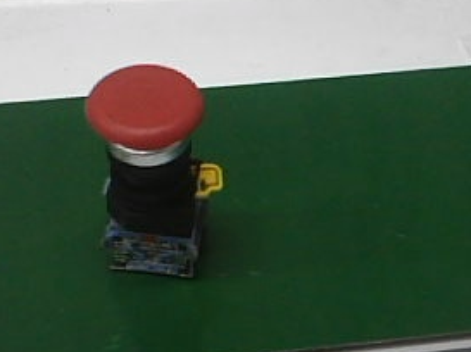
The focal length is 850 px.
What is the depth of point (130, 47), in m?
0.526
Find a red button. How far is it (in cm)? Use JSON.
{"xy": [147, 106], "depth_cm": 28.1}
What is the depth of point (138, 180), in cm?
29.3
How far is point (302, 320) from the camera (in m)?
0.316
